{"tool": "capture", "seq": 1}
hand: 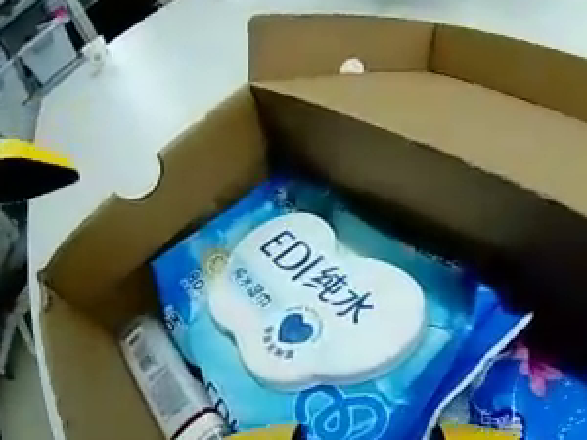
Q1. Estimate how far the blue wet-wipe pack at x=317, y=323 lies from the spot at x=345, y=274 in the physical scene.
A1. 2.5 cm

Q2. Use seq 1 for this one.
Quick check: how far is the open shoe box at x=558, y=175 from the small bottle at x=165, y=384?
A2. 18.4 cm

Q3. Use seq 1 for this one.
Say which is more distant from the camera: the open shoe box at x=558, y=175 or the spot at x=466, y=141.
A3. The spot at x=466, y=141

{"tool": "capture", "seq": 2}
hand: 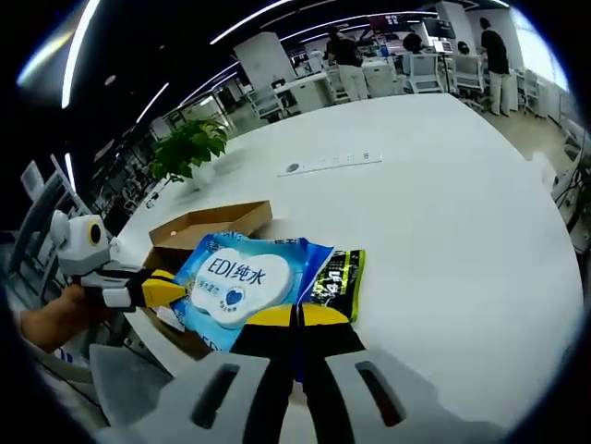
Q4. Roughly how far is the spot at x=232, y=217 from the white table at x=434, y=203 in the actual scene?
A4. 43.0 cm

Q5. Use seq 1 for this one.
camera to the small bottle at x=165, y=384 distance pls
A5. 17.7 cm

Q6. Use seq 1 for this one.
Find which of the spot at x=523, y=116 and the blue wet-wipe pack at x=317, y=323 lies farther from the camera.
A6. The spot at x=523, y=116

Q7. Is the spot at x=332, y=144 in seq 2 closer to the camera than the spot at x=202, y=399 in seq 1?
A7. No

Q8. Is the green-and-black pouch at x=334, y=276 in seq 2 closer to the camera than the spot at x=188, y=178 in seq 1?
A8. No

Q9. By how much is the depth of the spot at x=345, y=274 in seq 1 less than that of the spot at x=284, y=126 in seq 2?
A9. 73.5 cm

